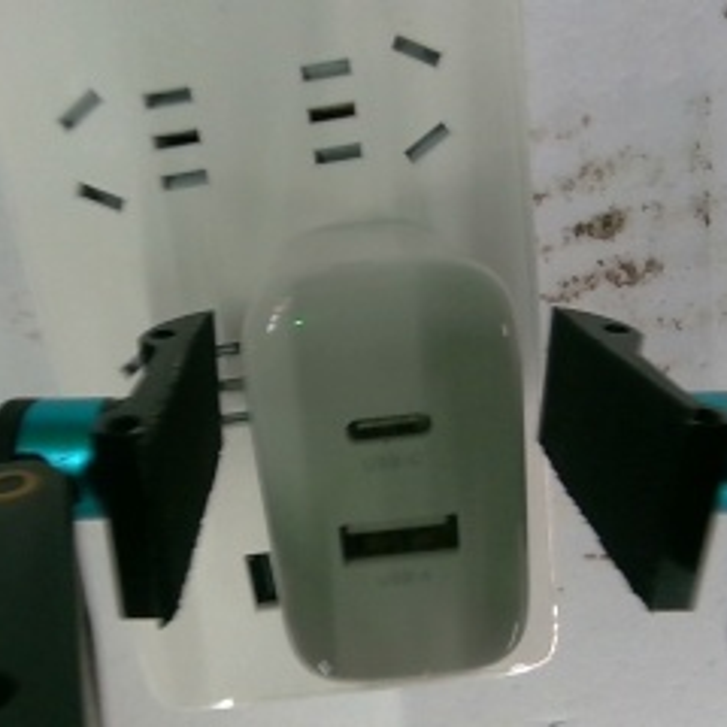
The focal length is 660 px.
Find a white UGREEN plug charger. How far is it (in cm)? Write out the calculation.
Pixel: (377, 337)
Opposite edges: (257, 463), (522, 436)
Span in the image = √((522 - 257)² + (463 - 436)²) = 266 px
Real span ≈ 3.5 cm
Depth = focal length × real span / span in the image = 660 × 3.5 / 266 = 8.7 cm
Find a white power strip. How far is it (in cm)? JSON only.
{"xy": [207, 128], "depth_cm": 10.5}
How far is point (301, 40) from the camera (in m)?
0.101
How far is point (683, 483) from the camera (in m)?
0.071
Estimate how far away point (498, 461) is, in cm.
8.6
